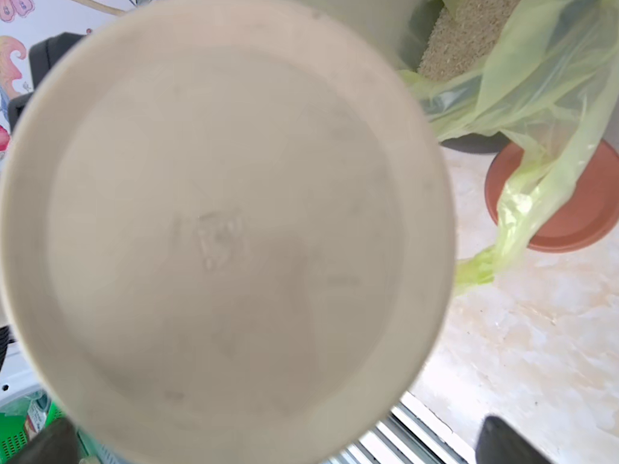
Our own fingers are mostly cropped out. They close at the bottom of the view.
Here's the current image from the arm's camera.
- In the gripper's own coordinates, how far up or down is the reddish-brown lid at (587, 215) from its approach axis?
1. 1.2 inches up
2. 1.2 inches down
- 2
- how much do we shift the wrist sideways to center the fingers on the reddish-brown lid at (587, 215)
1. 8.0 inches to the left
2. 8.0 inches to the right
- 2
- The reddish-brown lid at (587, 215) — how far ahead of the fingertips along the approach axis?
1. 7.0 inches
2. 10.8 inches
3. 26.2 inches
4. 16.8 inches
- 1
